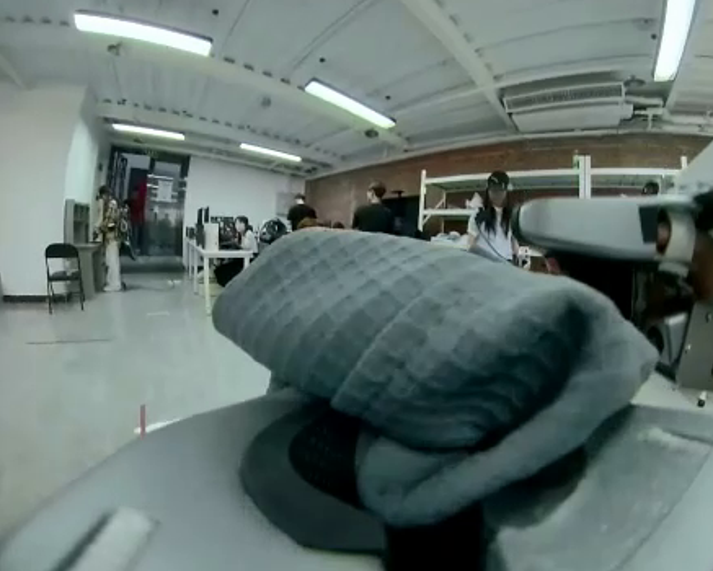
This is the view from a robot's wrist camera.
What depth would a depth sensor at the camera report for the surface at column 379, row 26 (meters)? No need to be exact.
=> 1.4 m
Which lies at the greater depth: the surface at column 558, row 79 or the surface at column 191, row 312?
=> the surface at column 191, row 312
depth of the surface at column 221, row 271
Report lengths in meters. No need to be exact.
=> 3.4 m
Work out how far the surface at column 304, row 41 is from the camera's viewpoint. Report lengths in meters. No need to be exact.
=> 1.7 m
